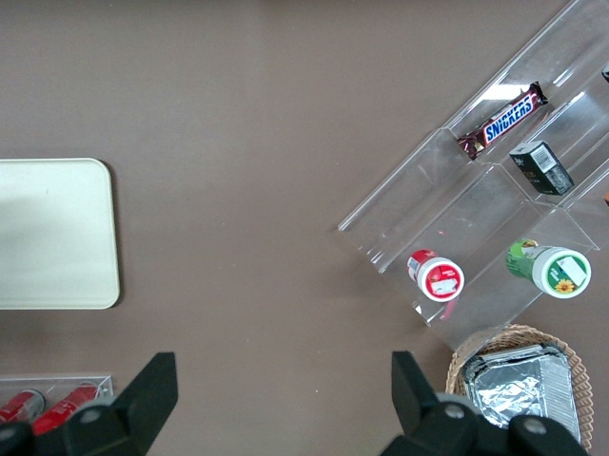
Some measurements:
What's the spatial distance between the spot at (371, 415) and the spot at (343, 80)?
A. 185 centimetres B. 337 centimetres C. 102 centimetres D. 56 centimetres
D
What is the distance between the spot at (78, 190) and the spot at (443, 237), measured point to point?
A. 59 centimetres B. 94 centimetres C. 149 centimetres
A
Need depth of the spot at (232, 183) from the camera.
A. 29 centimetres B. 60 centimetres C. 14 centimetres
B
